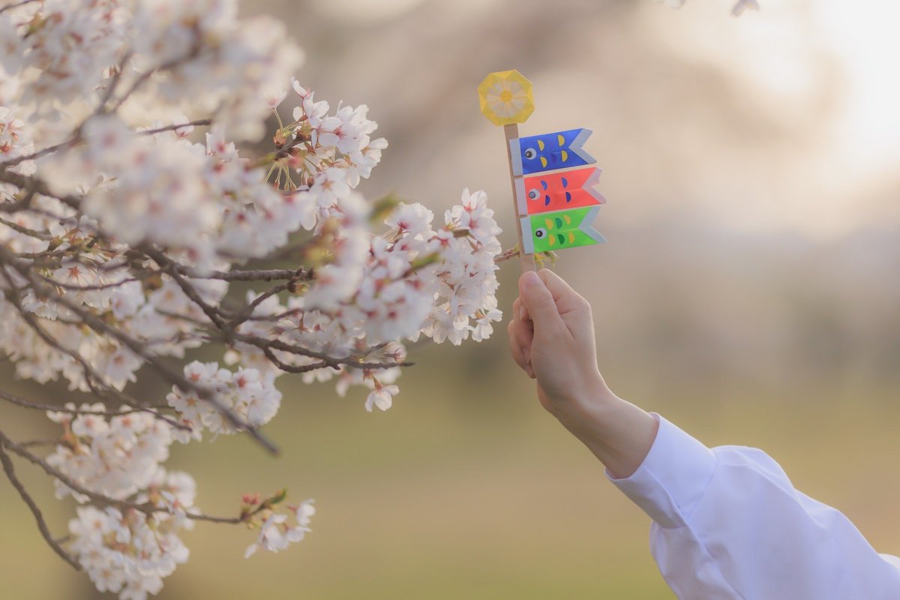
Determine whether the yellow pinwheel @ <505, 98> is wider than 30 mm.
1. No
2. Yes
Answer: 2.
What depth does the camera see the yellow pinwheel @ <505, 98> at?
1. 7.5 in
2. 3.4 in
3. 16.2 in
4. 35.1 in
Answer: 4.
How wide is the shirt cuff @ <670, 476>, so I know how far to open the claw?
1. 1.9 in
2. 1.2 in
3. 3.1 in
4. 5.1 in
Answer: 3.
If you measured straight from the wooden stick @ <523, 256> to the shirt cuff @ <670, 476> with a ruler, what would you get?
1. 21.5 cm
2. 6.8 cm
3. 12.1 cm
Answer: 1.
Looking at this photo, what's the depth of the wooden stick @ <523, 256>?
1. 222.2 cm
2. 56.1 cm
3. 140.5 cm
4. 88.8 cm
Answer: 4.
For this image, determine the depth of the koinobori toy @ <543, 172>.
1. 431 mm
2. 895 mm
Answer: 2.
